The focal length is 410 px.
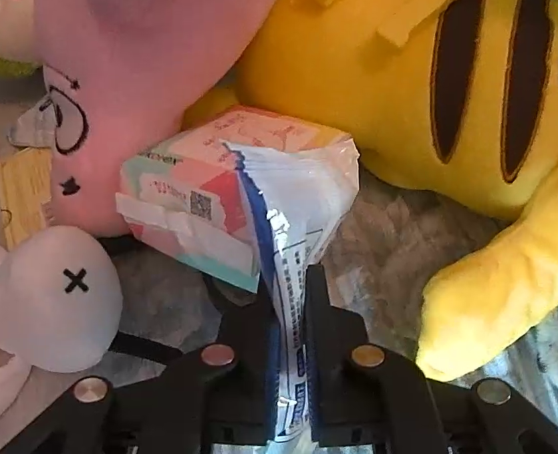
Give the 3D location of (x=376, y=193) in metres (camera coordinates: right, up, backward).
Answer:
(0.056, 0.019, -0.231)

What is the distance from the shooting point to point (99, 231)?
171mm

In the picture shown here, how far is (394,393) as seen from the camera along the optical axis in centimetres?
6.9

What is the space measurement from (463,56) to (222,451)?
7.79 inches

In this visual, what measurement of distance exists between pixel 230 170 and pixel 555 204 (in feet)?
0.43

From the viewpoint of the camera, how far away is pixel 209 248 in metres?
0.15

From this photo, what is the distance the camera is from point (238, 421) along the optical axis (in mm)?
70

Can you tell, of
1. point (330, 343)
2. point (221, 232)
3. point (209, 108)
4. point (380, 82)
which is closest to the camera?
point (330, 343)

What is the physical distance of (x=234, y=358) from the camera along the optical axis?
3.15 inches

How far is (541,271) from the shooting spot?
0.14 metres

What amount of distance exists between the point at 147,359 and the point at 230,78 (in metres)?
0.14

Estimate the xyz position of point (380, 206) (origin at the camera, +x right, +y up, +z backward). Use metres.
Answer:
(0.057, 0.011, -0.227)

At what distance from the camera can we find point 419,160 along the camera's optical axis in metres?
0.18

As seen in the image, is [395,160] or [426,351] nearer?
[426,351]

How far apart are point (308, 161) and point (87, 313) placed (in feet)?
0.33

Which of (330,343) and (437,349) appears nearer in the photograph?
(330,343)

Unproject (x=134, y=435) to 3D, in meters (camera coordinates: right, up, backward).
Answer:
(-0.027, -0.040, -0.066)

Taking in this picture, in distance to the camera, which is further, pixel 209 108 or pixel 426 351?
pixel 209 108

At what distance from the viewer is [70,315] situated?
5.39 inches

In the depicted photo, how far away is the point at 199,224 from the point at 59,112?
0.272 ft

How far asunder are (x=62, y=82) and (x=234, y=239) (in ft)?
0.31

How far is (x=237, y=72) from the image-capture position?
203 mm

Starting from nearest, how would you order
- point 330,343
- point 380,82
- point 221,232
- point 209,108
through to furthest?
point 330,343 → point 221,232 → point 380,82 → point 209,108
